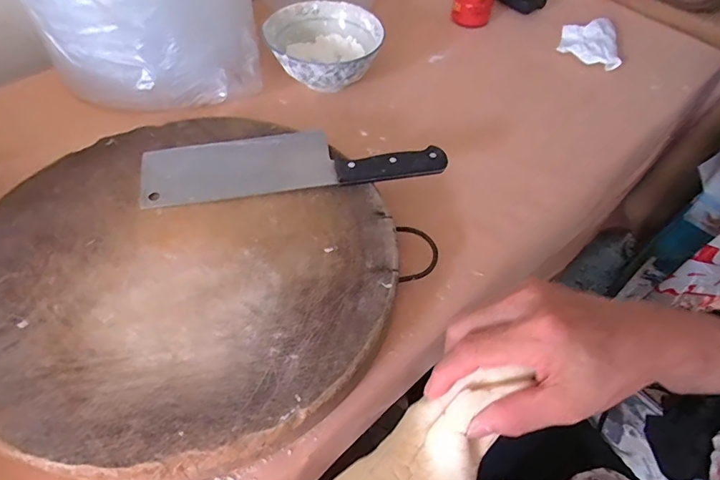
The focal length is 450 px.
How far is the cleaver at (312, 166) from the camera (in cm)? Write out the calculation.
Edge pixels: (139, 185), (441, 149)
True span ≈ 30.4 cm
Apparent span = √((441 - 139)² + (185 - 149)²) = 304 px
Distance from the camera = focal length × true span / apparent span = 450 × 30.4 / 304 = 45.0 cm
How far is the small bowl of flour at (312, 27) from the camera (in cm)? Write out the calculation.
Edge pixels: (262, 35), (385, 35)
True span ≈ 16.1 cm
Apparent span = 385 - 262 = 123 px
Distance from the camera = focal length × true span / apparent span = 450 × 16.1 / 123 = 58.9 cm
